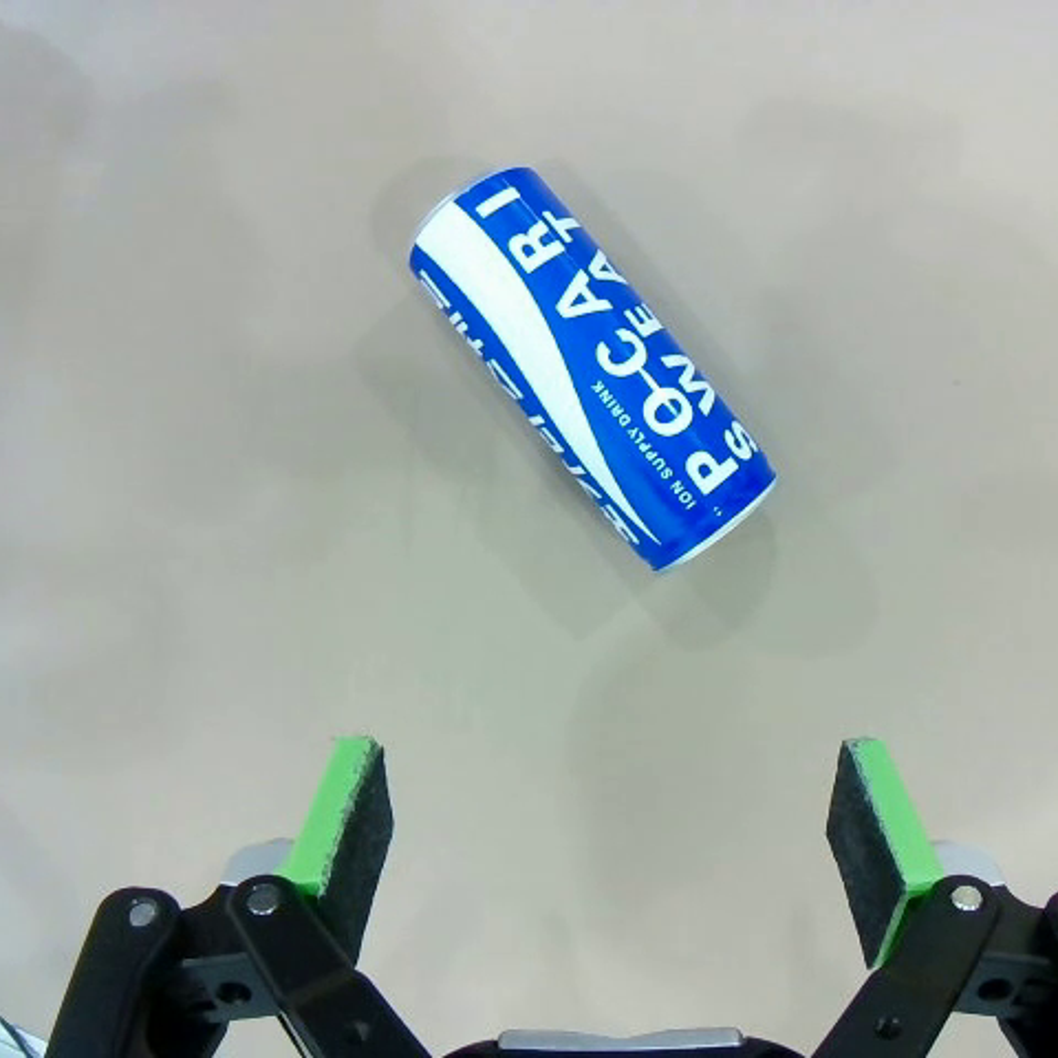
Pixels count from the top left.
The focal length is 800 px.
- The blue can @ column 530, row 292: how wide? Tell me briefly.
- The blue can @ column 530, row 292: about 48 mm.
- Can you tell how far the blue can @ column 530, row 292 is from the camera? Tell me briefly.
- 224 mm from the camera.
